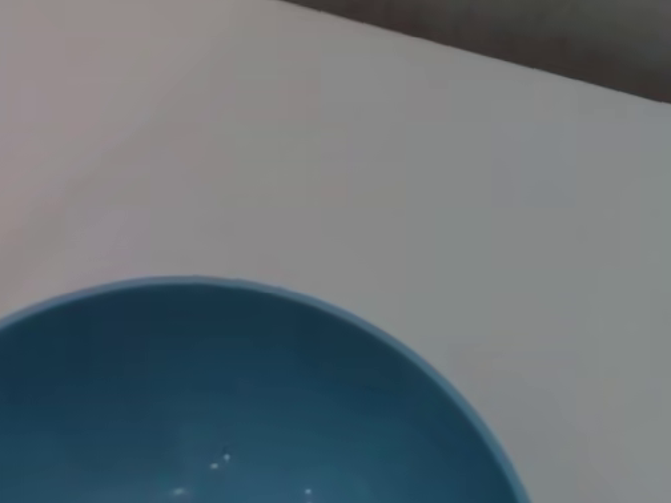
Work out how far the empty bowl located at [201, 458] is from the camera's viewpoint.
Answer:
23.8 cm, roughly.
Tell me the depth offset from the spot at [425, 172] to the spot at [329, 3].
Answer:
I'd say 14.8 cm.
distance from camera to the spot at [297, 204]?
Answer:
Depth: 36.3 cm.
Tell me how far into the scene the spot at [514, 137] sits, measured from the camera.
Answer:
42.2 cm from the camera.
